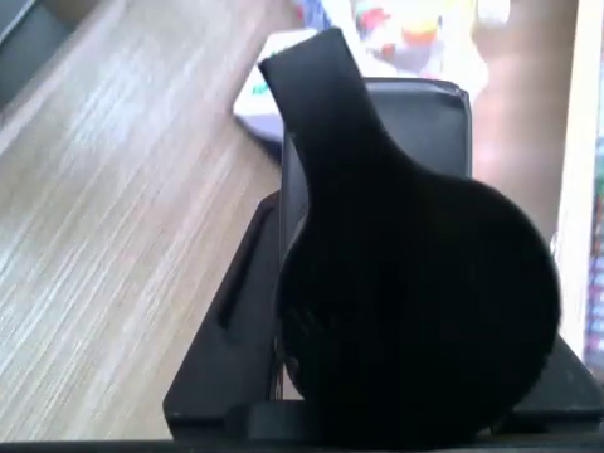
- depth of the spot at (558, 40) (cm): 52
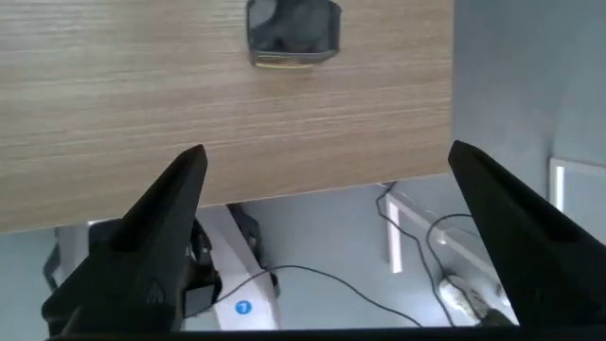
- depth of the small dark container located at (294, 33) (cm): 19
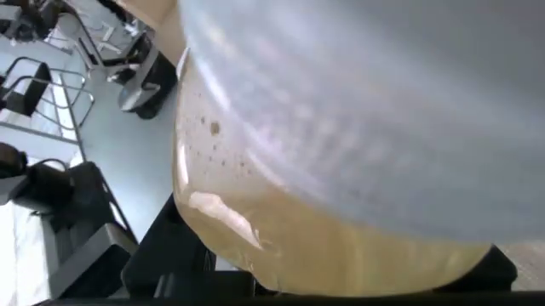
- depth of the spot at (124, 182) (cm): 198
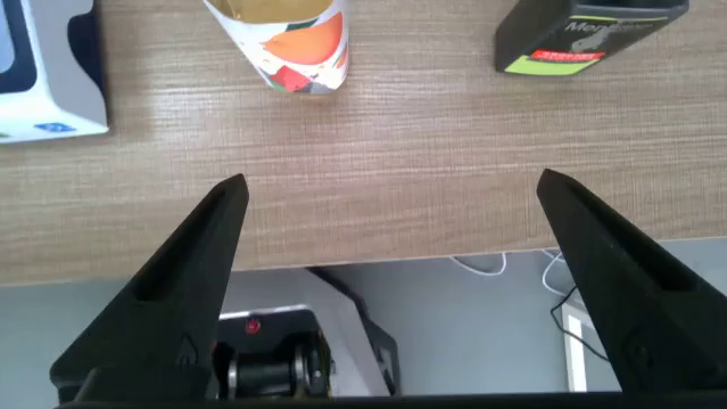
- depth of the spot at (368, 246) (cm): 28
